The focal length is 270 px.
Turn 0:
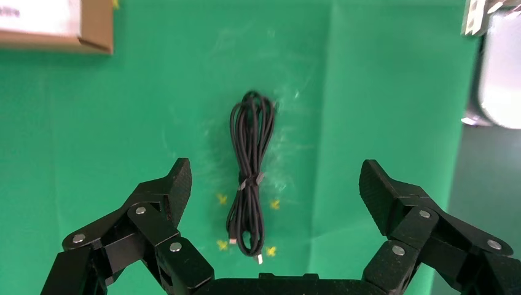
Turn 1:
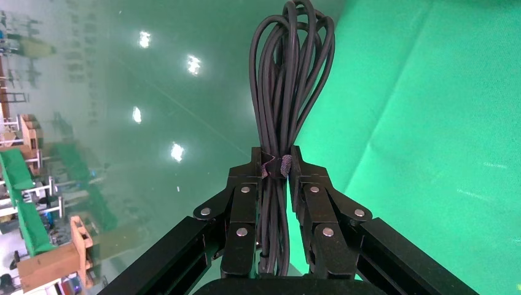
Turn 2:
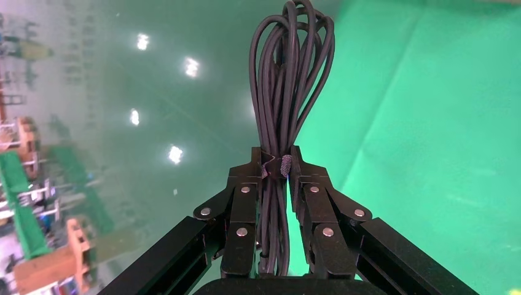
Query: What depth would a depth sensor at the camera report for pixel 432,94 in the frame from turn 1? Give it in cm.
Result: About 32.3 centimeters
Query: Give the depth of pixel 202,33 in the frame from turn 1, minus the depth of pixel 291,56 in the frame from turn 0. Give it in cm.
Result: 26.7 centimeters
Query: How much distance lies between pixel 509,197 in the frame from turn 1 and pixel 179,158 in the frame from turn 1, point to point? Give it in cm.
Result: About 62.4 centimeters
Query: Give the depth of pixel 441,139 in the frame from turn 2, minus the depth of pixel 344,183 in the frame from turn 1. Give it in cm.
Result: -9.5 centimeters
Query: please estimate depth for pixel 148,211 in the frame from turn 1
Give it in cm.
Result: About 85.5 centimeters
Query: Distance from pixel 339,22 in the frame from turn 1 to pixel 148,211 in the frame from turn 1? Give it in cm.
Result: About 77.1 centimeters
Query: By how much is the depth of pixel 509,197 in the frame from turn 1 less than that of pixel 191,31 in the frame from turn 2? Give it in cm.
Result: 26.3 centimeters
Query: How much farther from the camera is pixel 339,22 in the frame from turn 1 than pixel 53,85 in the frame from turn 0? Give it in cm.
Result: 6.5 centimeters
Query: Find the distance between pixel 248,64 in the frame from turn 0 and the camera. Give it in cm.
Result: About 29.2 centimeters
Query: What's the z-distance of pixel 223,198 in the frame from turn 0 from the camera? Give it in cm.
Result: About 31.4 centimeters
